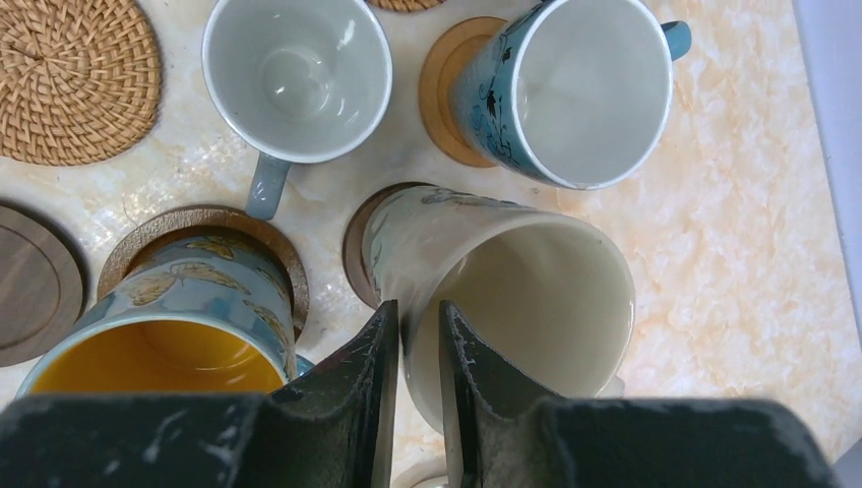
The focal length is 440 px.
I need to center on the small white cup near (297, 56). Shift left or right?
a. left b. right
a
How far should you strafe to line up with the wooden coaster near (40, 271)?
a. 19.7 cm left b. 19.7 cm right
a
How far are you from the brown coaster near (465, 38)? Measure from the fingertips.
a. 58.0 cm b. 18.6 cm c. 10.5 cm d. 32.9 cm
b
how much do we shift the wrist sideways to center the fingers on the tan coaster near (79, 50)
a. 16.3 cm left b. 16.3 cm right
a
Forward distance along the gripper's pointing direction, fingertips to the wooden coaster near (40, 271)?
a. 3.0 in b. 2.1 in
b
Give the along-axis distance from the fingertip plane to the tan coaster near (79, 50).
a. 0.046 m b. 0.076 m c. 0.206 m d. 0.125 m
d
